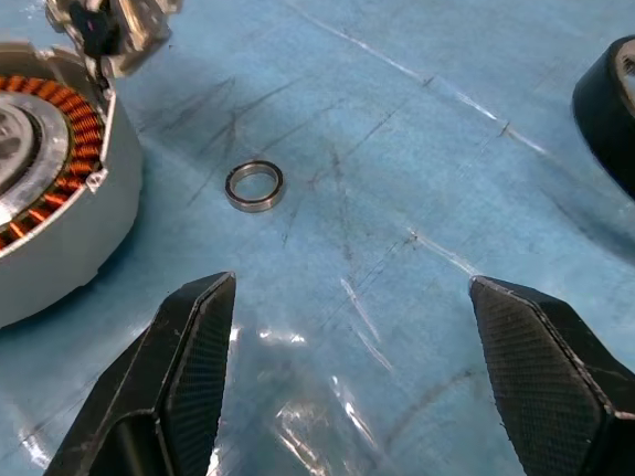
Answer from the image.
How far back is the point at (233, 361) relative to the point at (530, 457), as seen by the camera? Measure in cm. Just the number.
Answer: 4.1
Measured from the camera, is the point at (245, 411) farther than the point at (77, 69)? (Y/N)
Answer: N
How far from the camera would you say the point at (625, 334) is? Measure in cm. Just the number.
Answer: 11.9
